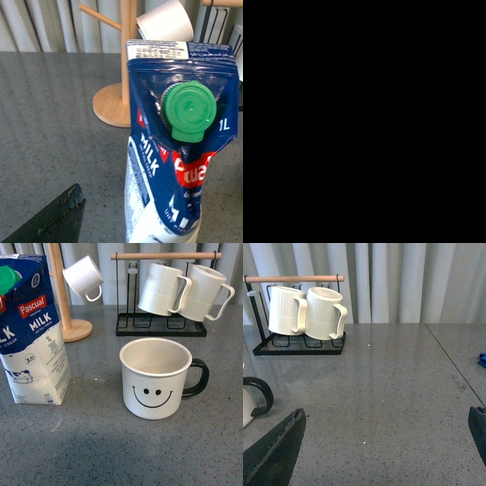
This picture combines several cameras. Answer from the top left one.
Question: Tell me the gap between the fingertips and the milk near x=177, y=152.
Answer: I estimate 2.3 cm.

